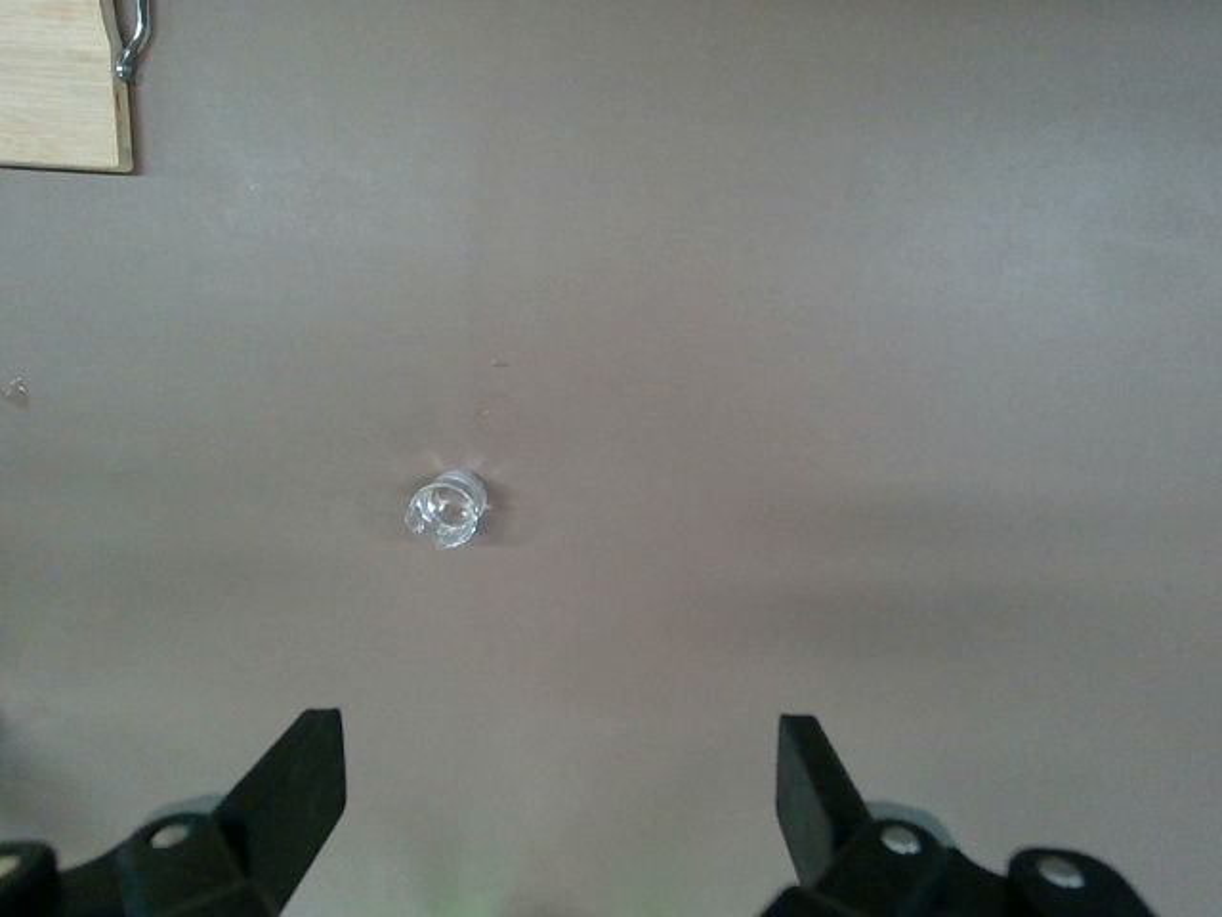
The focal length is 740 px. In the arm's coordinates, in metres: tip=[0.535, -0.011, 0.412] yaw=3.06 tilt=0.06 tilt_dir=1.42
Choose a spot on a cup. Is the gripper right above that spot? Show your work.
Cup: at (445, 511)
Where the gripper would land: (598, 445)
Gap right in the picture ≈ -0.122 m
Gap up in the picture ≈ -0.052 m
Picture right, in the arm's axes = (cos(yaw), sin(yaw)) = (cos(3.06), sin(3.06)) = (-0.997, 0.082)
Picture up, in the arm's axes = (-sin(yaw), cos(yaw)) = (-0.082, -0.997)
Move = gap right × picture right + gap up × picture up = -0.122 × (-0.997, 0.082) + (-0.052) × (-0.082, -0.997) = (0.126, 0.042) m
Goal = tip + move = (0.535, -0.011) + (0.126, 0.042) = (0.661, 0.031) m
Length of the move = √(0.126² + 0.042²) = 0.133 m
Lined up (within 0.02 m)? 0.133 ≥ 0.02, so no
